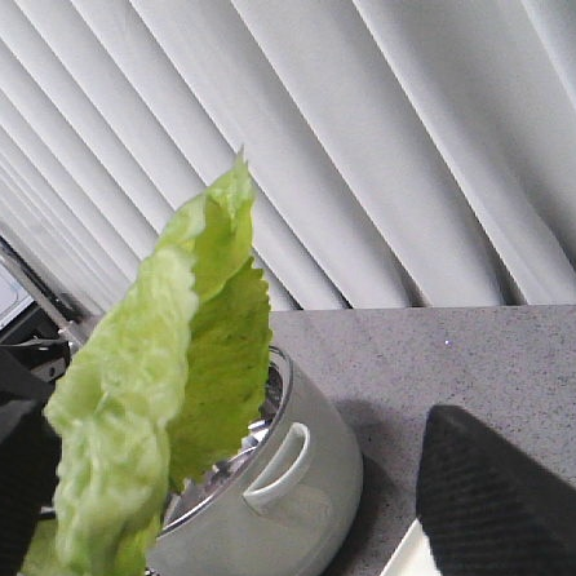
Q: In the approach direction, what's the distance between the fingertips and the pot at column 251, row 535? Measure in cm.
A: That'd be 29.0 centimetres.
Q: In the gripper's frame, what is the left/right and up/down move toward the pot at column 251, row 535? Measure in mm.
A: Move the gripper 14 millimetres right and 282 millimetres down.
